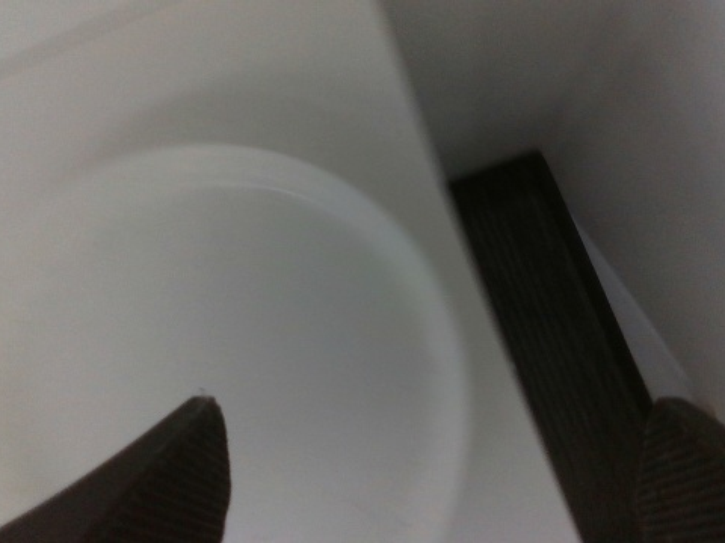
Distance of the white bowl near [185, 347] from the lens in mm? Leave out the unit.
261
Camera view: the white bowl near [185, 347] left or right of the gripper?
left
